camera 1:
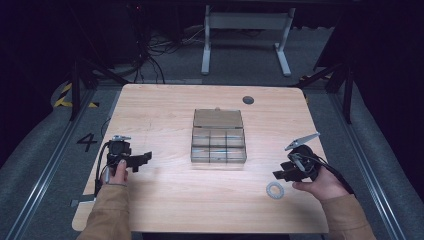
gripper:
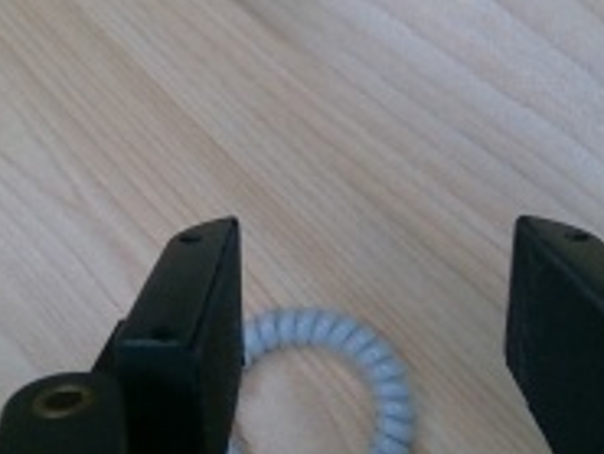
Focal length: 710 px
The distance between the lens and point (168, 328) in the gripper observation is 75 mm.
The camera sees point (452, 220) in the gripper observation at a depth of 177 mm.
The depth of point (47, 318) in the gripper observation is 186 mm.
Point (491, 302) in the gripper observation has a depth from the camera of 172 mm.
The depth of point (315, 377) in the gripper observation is 174 mm.
